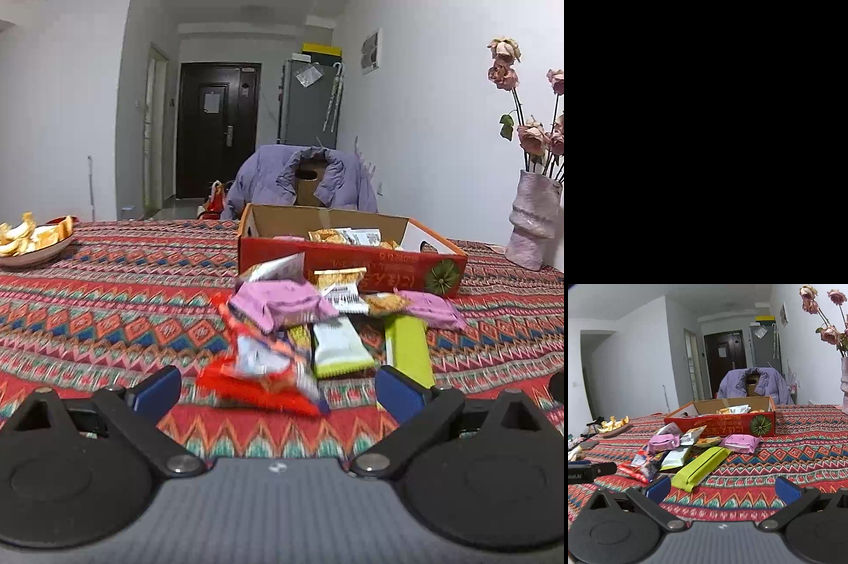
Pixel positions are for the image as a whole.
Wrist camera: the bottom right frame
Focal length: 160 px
<question>which one is more distant the box at pixel (x=723, y=425) or the lime-green packet at pixel (x=699, y=467)
A) the lime-green packet B) the box</question>
<answer>B)</answer>
<question>Using depth, how far is the tablecloth at pixel (x=820, y=456) from the red packet at pixel (x=635, y=470)?
A) 78.8cm B) 39.3cm</question>
<answer>B)</answer>
<question>Planning a pinch grasp on the lime-green packet at pixel (x=699, y=467): how wide is it?
A) 0.9cm B) 4.2cm C) 1.6cm D) 2.5cm</question>
<answer>B)</answer>
